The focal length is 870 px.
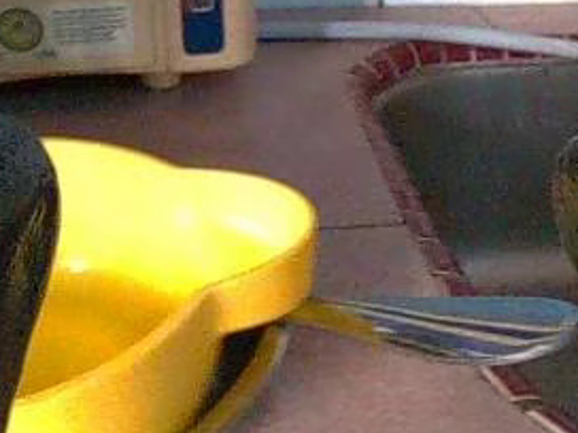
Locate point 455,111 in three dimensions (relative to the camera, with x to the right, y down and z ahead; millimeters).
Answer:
(91, -58, 470)

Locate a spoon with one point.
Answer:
(440, 319)

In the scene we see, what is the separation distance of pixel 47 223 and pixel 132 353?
0.07 metres

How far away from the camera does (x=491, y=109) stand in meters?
0.47

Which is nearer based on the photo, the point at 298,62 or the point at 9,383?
the point at 9,383

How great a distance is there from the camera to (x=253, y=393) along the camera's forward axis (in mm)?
184

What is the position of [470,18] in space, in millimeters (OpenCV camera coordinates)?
(110, -120, 513)

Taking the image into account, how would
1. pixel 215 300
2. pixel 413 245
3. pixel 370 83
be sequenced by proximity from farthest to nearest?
pixel 370 83, pixel 413 245, pixel 215 300

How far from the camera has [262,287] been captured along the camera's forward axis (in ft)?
0.59

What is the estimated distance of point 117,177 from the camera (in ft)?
0.73

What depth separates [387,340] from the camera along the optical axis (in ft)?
0.68

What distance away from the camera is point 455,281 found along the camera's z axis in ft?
0.91

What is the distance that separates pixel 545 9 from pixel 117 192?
1.271 ft

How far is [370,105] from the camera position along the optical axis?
39.8cm

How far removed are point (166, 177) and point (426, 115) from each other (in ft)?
0.89

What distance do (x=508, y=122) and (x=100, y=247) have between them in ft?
1.03

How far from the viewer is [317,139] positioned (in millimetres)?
366
